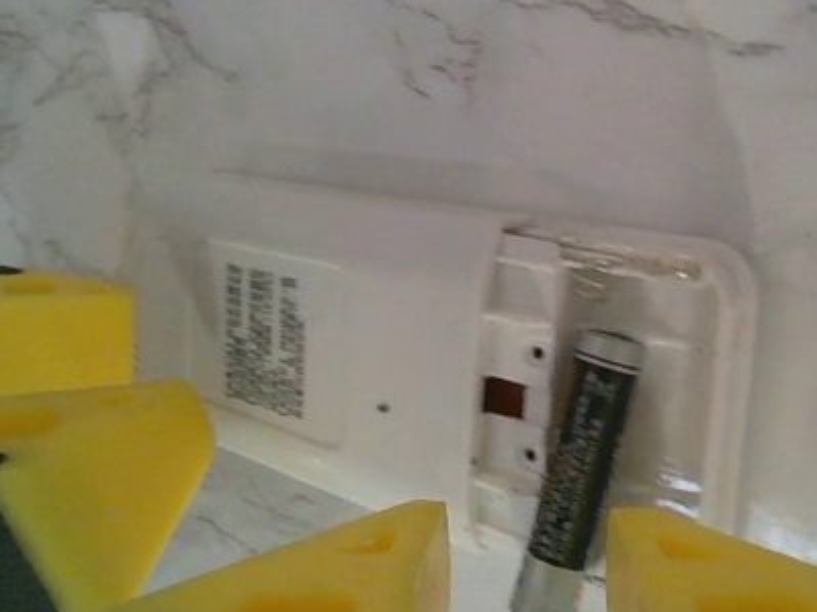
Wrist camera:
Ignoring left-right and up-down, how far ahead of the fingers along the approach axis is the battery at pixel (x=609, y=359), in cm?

~2.7 centimeters

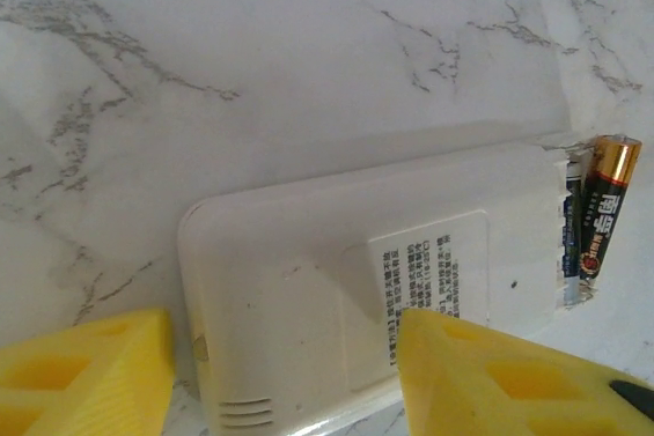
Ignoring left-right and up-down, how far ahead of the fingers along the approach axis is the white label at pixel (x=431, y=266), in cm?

~0.9 centimeters

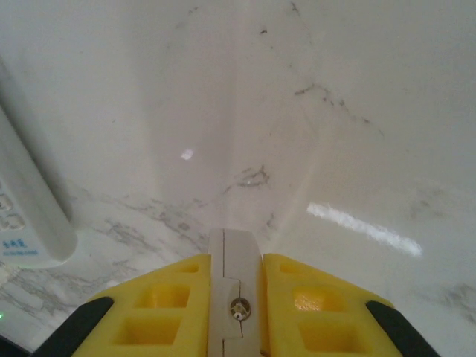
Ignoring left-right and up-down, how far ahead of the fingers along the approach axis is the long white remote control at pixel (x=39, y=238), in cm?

~3.5 centimeters

